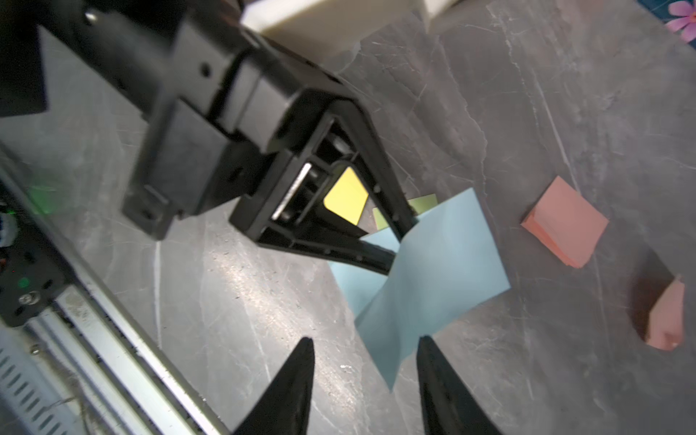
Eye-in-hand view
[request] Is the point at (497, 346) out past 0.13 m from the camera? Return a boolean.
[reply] true
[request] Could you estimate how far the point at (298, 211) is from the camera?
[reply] 0.105 m
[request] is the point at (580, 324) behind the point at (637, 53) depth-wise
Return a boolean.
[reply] false
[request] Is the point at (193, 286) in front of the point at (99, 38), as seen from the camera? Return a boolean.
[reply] false
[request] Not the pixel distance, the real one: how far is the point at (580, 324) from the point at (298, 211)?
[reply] 0.341 m
